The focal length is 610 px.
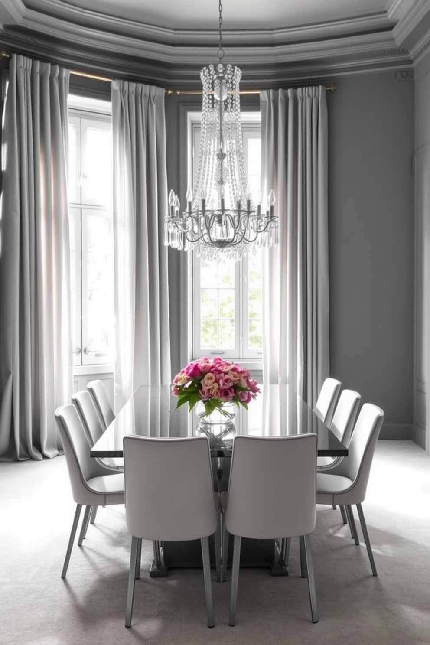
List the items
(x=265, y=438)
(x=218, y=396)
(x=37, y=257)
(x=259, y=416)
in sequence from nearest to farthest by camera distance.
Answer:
(x=265, y=438), (x=218, y=396), (x=259, y=416), (x=37, y=257)

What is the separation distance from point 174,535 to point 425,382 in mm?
3657

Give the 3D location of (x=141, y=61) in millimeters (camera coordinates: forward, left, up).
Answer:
(5602, 684, 2418)

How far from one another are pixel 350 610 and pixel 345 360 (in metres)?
3.42

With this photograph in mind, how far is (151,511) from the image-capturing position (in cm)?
237

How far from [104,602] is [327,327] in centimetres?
360

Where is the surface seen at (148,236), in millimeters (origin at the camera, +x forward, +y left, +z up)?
(5645, 621, 799)

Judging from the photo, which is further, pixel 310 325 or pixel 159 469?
pixel 310 325

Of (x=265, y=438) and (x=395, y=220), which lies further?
(x=395, y=220)

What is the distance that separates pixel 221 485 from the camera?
3.19 metres

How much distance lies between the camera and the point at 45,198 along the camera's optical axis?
5.16m

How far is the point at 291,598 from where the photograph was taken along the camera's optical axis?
2.64 meters

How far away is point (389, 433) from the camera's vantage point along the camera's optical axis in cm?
570

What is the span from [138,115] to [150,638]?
4.54 m

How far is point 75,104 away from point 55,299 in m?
1.88

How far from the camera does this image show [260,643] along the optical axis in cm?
228

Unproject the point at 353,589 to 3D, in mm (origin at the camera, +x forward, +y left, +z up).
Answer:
(2721, -625, -1200)

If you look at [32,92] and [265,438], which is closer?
[265,438]

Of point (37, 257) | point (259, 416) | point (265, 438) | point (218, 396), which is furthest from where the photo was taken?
point (37, 257)

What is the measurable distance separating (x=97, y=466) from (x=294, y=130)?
383cm

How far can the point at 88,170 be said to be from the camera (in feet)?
18.9

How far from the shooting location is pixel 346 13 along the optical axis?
5.17 m

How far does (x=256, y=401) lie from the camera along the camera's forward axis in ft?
12.5
